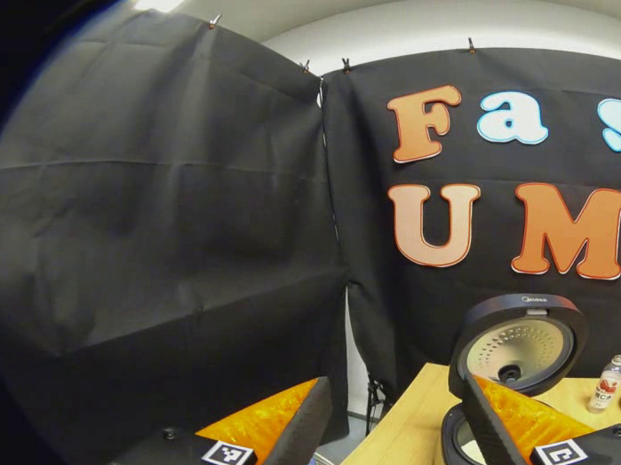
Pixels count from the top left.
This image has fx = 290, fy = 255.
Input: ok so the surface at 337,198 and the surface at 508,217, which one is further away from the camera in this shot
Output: Of the surface at 337,198 and the surface at 508,217, the one sitting further away is the surface at 337,198.
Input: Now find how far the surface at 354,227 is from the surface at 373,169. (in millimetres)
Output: From the surface at 373,169 to the surface at 354,227 it is 259 millimeters.
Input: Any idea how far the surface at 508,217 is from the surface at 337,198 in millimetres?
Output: The distance of the surface at 508,217 from the surface at 337,198 is about 629 millimeters.
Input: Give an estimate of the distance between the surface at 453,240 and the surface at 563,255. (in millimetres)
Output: The real-world distance between the surface at 453,240 and the surface at 563,255 is approximately 357 millimeters.
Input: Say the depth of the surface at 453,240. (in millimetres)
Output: The camera sees the surface at 453,240 at a depth of 810 millimeters.
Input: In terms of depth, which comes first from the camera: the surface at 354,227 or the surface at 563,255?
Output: Of the surface at 354,227 and the surface at 563,255, the one in front from the camera's view is the surface at 563,255.
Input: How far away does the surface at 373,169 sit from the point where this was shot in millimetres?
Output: The surface at 373,169 sits 1036 millimeters from the camera.
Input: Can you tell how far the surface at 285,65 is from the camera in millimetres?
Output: The distance from the camera to the surface at 285,65 is 936 millimeters.
